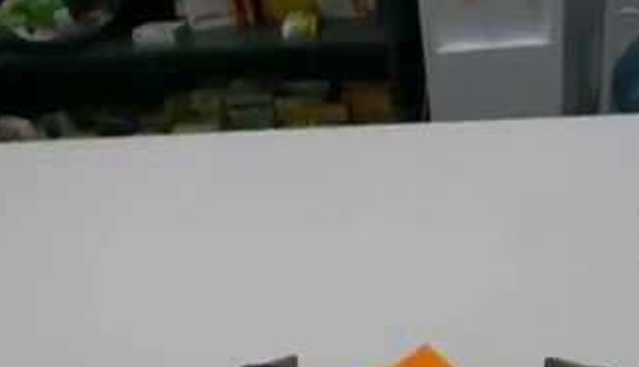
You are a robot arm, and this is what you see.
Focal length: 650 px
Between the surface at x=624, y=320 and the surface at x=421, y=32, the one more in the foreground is the surface at x=624, y=320.
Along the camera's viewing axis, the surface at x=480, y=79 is 1.4 m out.
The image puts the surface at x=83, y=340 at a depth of 0.3 m.
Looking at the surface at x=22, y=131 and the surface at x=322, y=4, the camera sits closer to the surface at x=322, y=4.
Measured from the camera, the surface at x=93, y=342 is 0.3 m away.
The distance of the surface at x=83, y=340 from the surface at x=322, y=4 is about 1.5 m.
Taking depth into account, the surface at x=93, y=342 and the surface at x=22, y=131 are 1.9 m apart.
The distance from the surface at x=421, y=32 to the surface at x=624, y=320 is 1.3 m.
